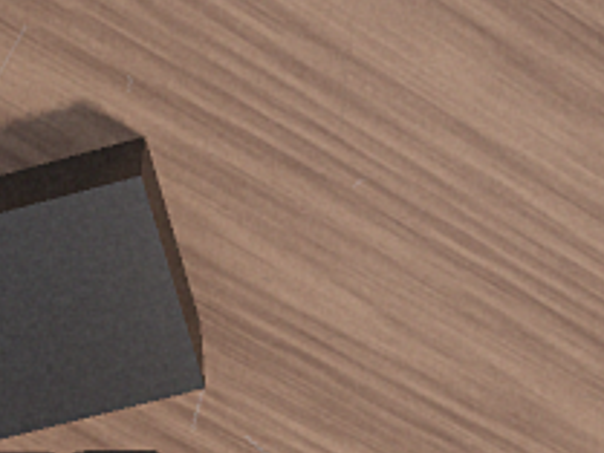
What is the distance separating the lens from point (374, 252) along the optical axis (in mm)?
228

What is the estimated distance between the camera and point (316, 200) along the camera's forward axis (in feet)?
0.72

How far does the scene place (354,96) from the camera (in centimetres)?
21.3

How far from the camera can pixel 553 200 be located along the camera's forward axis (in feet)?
0.75

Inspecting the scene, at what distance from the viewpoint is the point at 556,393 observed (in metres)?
0.25

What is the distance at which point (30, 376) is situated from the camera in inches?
7.53
